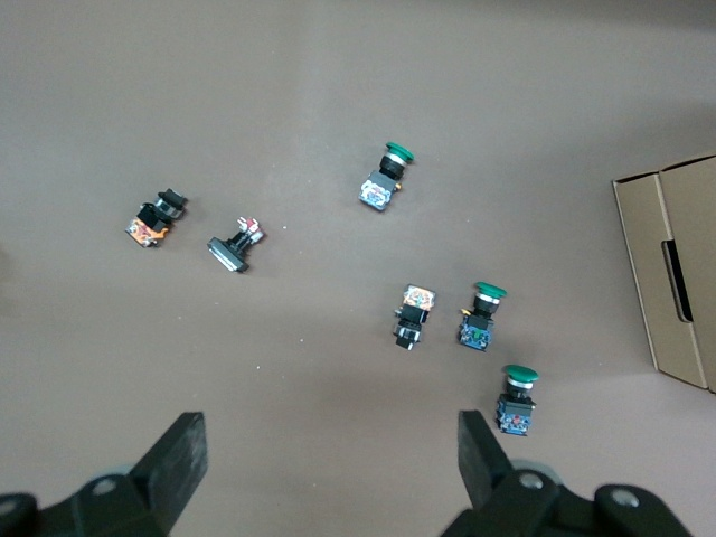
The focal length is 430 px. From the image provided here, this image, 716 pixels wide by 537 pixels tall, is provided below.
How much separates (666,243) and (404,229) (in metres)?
0.283

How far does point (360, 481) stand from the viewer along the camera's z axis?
0.557 metres

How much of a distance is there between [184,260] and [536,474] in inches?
20.92

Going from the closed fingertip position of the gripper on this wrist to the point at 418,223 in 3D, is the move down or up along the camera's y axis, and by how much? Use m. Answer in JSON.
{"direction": "up", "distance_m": 0.118}

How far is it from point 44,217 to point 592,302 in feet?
2.345

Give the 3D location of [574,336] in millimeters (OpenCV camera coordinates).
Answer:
(265, 82, 534)

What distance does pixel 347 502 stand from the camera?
560mm

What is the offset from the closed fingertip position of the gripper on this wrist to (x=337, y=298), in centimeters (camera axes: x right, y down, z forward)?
(-1.9, -2.4, 38.6)

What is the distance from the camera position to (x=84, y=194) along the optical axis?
564mm

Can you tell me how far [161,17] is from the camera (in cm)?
55.1

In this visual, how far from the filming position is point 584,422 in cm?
53.8

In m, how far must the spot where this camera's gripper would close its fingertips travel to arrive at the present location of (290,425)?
0.428

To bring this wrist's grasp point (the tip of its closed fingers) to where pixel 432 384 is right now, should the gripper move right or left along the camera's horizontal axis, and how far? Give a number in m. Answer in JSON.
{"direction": "right", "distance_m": 0.101}

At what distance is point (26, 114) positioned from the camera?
0.565m

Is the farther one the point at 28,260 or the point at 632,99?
the point at 28,260

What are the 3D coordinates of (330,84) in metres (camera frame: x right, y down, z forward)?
(-0.038, -0.233, 0.541)

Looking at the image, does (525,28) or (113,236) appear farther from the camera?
(113,236)

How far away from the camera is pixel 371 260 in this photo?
546mm

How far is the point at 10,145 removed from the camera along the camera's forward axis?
0.567m

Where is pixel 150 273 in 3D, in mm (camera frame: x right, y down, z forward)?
(-275, 4, 563)

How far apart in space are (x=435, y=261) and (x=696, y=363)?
296 millimetres

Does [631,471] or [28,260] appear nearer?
[631,471]

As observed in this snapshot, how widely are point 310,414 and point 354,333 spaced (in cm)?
12.0

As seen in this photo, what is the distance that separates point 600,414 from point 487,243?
0.257 meters

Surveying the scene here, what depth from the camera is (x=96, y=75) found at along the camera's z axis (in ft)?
1.831
